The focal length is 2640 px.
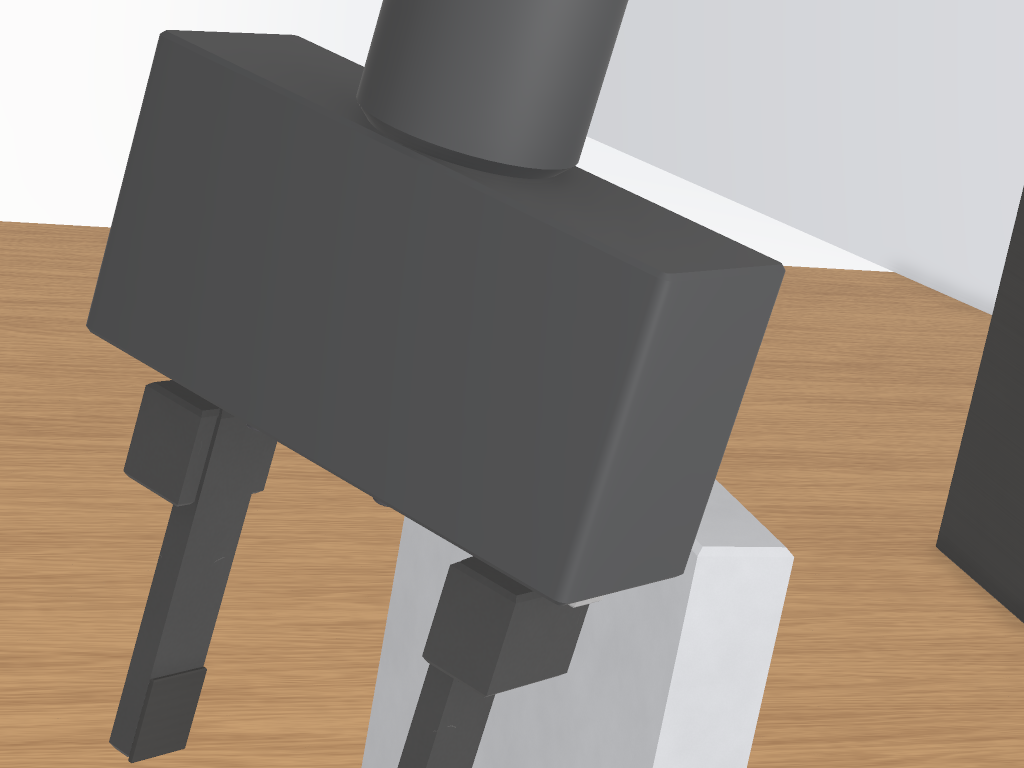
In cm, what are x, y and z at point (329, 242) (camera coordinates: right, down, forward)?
(-3.4, -2.6, 49.2)

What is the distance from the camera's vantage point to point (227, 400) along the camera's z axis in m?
0.511

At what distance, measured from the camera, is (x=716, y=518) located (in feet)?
4.780

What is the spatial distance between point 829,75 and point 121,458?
2.176 m

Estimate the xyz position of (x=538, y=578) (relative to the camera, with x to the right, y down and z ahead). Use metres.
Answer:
(0.005, 0.035, 0.469)

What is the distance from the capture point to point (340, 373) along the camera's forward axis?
493 mm

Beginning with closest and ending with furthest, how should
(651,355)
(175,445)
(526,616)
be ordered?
(651,355)
(526,616)
(175,445)

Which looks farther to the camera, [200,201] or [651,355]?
[200,201]

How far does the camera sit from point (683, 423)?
47.4 cm

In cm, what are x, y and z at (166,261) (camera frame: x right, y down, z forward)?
(-6.8, -2.4, 51.7)

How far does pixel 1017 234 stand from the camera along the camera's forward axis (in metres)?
3.687

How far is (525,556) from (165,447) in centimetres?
9.7

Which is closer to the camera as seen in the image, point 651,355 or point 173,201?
point 651,355

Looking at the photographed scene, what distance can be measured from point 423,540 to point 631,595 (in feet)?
1.093

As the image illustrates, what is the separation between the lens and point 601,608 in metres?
1.523

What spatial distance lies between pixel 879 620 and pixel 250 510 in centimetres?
86.4

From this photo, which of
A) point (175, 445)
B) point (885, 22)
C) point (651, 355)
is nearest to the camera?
point (651, 355)

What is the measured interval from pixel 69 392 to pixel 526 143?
3.436 meters

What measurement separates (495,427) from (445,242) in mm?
35

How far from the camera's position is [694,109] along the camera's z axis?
18.426ft

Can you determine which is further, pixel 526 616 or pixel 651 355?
pixel 526 616

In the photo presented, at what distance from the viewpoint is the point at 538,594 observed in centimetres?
48.9

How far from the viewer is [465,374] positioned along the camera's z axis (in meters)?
0.475
